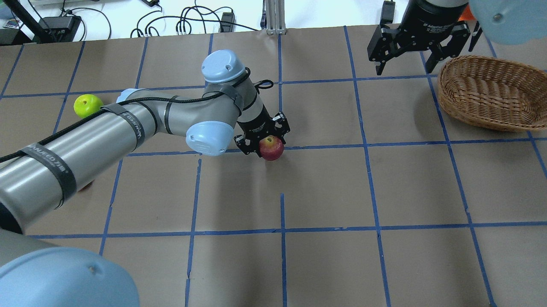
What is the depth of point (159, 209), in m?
0.828
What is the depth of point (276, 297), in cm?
71.8
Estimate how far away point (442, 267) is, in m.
0.728
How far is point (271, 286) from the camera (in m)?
0.729
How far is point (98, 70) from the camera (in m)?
1.044
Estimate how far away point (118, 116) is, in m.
0.460
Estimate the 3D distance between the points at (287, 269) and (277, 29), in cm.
78.5
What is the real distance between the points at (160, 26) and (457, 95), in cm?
112.5
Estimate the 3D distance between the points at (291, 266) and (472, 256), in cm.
44.8
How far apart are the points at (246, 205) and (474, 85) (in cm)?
77.9
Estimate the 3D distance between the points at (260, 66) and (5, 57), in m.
0.949
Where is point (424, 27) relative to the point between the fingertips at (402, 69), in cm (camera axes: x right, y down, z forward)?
-2.8, -2.1, -13.9
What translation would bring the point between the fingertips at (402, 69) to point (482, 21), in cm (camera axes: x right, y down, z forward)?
-4.8, 3.6, -28.7
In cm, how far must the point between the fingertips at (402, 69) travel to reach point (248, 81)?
29.5
